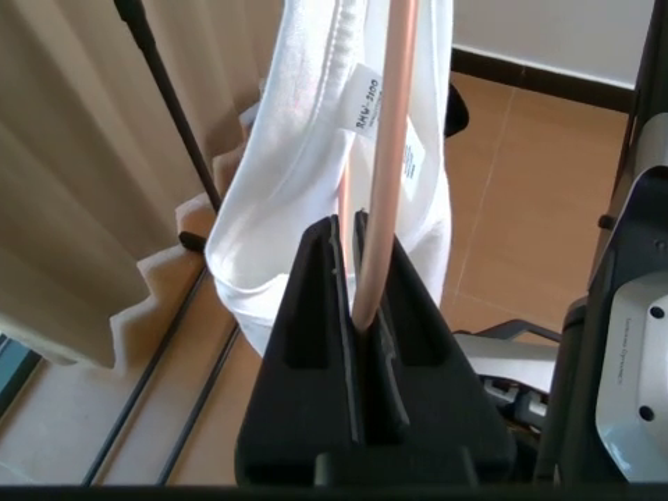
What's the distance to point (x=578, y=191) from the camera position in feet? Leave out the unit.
4.7
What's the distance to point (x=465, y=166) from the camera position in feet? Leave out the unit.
4.9
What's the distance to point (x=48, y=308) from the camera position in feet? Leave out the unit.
3.0
